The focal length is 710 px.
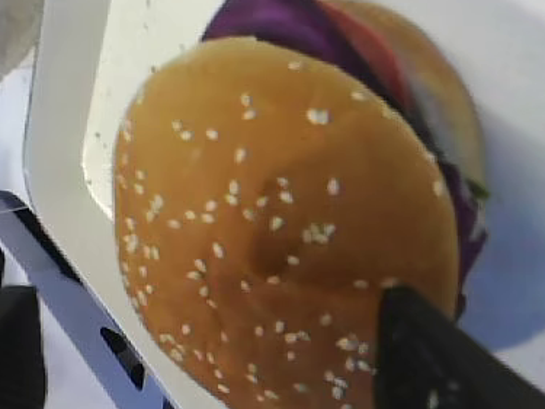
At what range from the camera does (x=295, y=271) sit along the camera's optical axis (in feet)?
0.464

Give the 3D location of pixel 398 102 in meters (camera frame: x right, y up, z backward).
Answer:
(0.029, 0.023, -0.163)

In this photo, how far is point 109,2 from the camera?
0.892 feet

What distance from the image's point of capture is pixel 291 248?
140 mm

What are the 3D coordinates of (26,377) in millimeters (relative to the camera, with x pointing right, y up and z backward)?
(-38, -27, -110)

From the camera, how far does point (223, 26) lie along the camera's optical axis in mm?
180

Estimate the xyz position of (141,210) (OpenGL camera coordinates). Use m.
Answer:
(-0.029, -0.001, -0.158)

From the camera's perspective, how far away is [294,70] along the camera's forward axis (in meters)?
0.143

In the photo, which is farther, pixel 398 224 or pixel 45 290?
pixel 45 290

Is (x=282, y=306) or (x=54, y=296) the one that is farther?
(x=54, y=296)

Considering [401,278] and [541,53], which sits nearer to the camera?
[401,278]

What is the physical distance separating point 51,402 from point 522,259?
18.11 inches

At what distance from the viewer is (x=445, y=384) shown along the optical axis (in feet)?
0.306

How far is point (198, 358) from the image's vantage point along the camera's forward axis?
0.163 metres

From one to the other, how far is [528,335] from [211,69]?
0.332ft

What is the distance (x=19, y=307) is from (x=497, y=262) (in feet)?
0.396

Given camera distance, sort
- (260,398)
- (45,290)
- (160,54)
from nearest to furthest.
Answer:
1. (260,398)
2. (160,54)
3. (45,290)

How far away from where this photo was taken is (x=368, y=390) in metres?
0.150

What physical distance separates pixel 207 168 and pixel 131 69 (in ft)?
0.475

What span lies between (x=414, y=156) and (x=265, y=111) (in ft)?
0.100

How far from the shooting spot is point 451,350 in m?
0.098

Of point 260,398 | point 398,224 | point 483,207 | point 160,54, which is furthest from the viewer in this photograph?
point 160,54

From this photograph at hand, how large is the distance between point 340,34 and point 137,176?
0.188 ft
